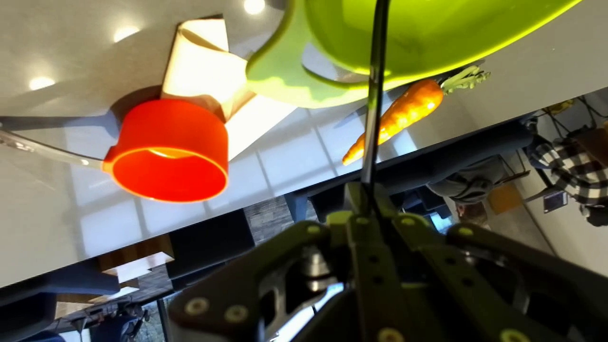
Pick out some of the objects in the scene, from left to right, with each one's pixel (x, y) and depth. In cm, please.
- orange measuring cup: [173, 150], 31.8 cm
- orange toy carrot: [424, 96], 38.9 cm

